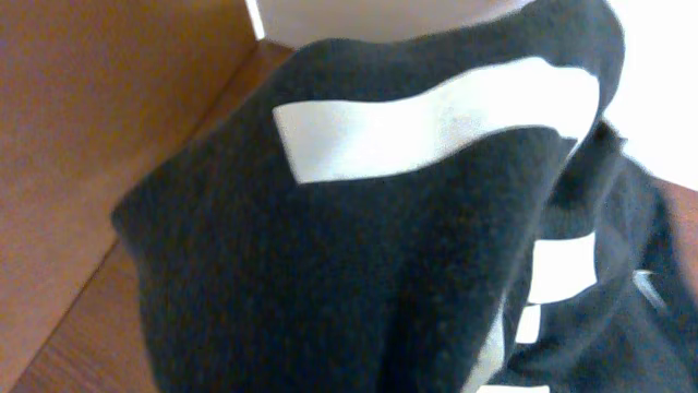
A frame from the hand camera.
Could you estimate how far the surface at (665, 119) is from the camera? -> approx. 0.291 meters
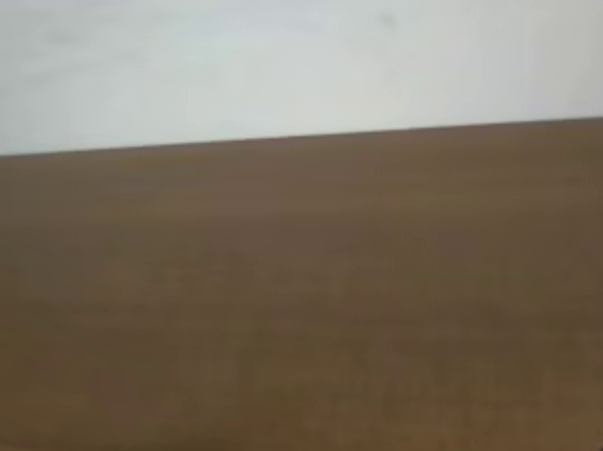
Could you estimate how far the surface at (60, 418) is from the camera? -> approx. 0.367 meters
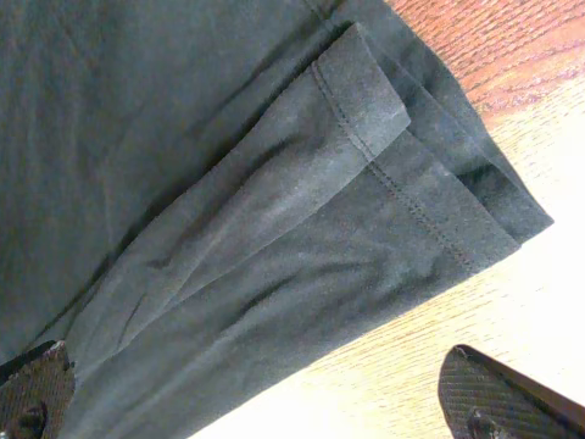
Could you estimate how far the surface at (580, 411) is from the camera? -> approx. 0.067 meters
